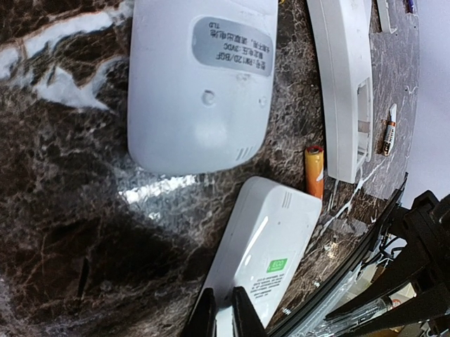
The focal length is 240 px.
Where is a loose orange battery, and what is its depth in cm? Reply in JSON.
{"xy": [315, 170], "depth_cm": 12.2}
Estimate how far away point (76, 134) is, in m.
0.055
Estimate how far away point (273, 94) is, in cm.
9.8
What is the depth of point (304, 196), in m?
0.106
